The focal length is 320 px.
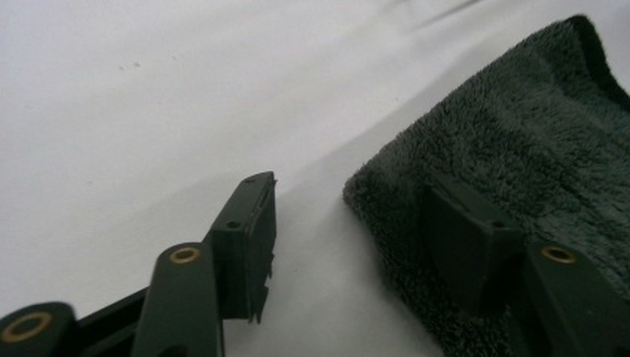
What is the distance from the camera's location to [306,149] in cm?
13.3

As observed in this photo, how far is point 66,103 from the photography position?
12.3cm

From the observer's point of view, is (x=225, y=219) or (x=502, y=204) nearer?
(x=225, y=219)

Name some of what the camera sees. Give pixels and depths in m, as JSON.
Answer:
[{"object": "towel", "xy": [535, 149], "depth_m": 0.111}]

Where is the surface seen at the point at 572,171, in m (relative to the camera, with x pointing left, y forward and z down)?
(-0.088, 0.109, -0.002)

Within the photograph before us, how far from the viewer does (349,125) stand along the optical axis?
0.141 metres

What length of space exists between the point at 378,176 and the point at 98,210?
9.4cm

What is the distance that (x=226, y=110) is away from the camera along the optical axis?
13.4cm

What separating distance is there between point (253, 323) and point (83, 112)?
0.101 m

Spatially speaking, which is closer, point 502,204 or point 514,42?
point 502,204

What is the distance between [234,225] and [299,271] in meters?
0.048

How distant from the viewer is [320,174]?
129 millimetres

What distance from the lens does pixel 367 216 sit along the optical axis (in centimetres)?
9.8

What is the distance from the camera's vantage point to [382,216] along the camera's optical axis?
0.319 feet

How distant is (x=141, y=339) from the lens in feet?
0.153

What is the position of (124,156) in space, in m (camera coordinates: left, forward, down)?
(0.071, 0.118, -0.008)

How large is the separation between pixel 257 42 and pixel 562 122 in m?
0.133

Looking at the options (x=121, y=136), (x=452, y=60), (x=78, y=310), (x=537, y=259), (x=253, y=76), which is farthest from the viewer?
(x=452, y=60)
